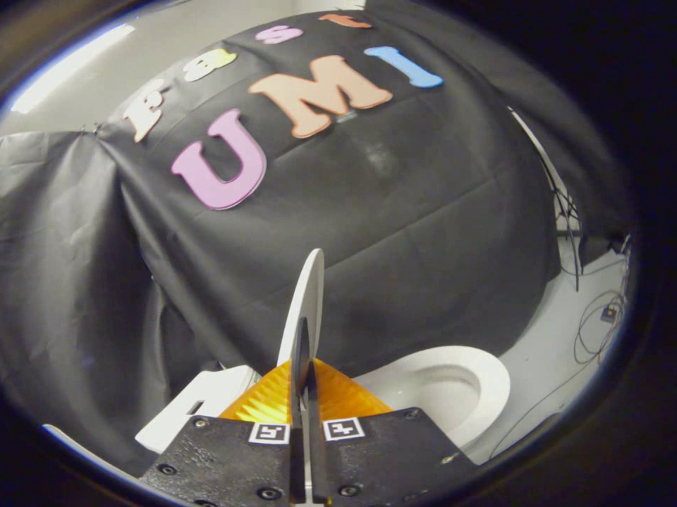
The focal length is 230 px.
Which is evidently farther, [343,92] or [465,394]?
[343,92]

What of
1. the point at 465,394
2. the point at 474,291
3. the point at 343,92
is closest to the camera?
the point at 465,394

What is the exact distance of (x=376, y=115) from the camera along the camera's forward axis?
489 mm

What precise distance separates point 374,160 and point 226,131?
42.8cm

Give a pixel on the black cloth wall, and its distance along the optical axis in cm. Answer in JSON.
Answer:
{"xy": [409, 232], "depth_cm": 54.3}

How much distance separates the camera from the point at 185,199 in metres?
0.553

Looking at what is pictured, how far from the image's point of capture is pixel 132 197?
0.529m

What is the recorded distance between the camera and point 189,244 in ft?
1.859

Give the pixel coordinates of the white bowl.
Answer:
(430, 391)

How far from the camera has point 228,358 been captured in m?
0.555

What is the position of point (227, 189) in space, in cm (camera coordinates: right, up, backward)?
(-29.4, 20.3, -54.1)

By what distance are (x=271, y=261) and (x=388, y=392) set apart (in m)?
0.460

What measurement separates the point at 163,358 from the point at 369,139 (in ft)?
2.715

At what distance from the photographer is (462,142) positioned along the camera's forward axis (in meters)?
0.493

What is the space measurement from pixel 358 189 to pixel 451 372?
510mm

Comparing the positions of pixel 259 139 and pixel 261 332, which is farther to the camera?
pixel 261 332

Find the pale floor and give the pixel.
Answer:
(539,352)

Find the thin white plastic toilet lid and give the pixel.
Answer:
(307,303)

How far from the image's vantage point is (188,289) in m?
0.549

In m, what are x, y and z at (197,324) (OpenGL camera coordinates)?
(-0.403, -0.239, -0.536)

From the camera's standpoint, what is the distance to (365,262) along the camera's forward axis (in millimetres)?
560

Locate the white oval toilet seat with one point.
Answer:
[490, 384]
